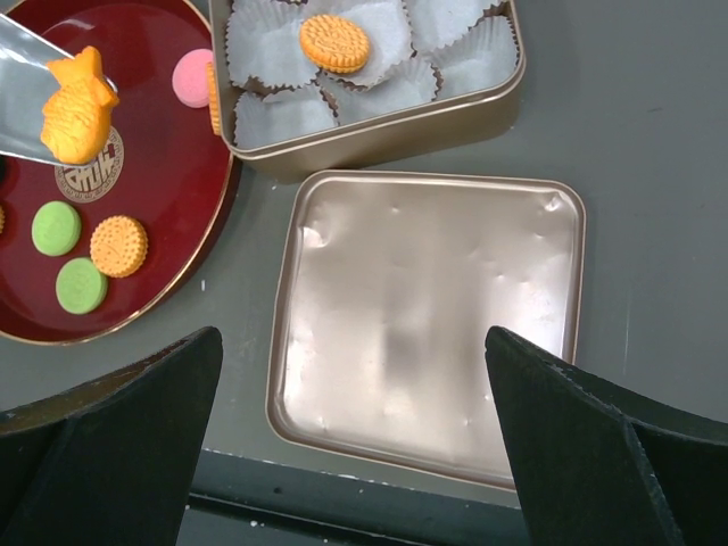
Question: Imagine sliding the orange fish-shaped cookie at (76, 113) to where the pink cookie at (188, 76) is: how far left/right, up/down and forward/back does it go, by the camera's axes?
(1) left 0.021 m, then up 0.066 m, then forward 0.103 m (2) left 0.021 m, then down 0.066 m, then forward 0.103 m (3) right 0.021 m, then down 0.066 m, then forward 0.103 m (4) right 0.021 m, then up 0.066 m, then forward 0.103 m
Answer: (4) right 0.021 m, then up 0.066 m, then forward 0.103 m

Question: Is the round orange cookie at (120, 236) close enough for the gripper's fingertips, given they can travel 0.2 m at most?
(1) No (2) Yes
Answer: (1) No

